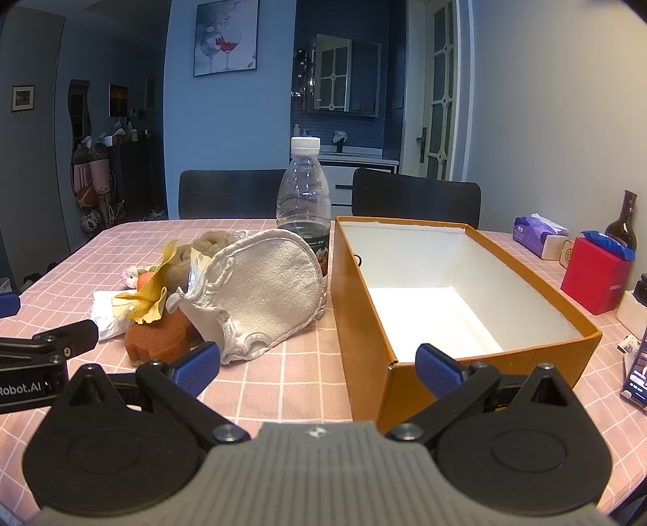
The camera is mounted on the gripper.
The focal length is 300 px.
Distance of pixel [137, 61] from the lens, in inches? Answer in JSON.
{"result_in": 106.0}
Under 0.6 inches from the camera, pixel [140, 495]? Answer in JSON.
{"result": false}
Is it more than 10 inches from the camera to pixel [231, 188]? Answer in JSON.
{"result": true}
Check: pixel [438, 130] nearer than 96 inches to camera? Answer in JSON.
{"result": true}
In this image, is pixel [273, 232] over 5 inches away from the camera? Answer in JSON.
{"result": true}
What's the spatial distance between pixel [402, 497] and pixel [259, 71], in inches? Answer in JSON.
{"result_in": 86.7}
For this photo, is pixel [259, 71] or pixel [402, 497] closer to the camera? Answer in JSON.
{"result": "pixel [402, 497]"}
